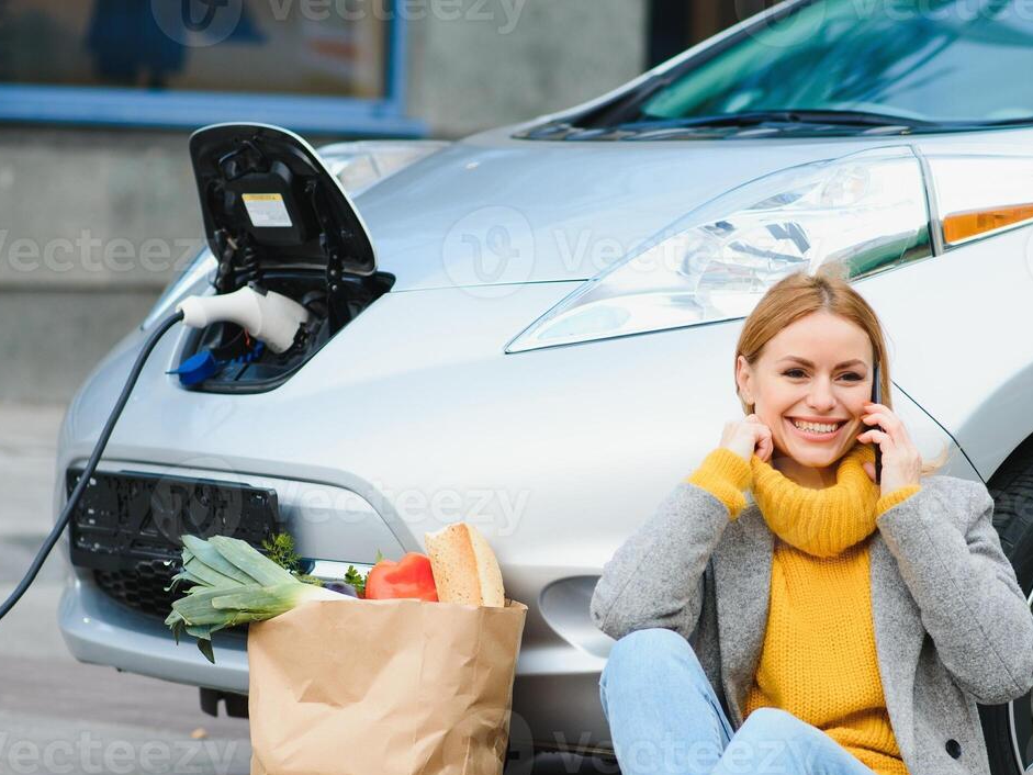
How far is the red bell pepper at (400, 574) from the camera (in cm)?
583.2
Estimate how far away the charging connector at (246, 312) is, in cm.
661.5
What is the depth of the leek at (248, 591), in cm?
587.6
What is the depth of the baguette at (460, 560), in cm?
576.1
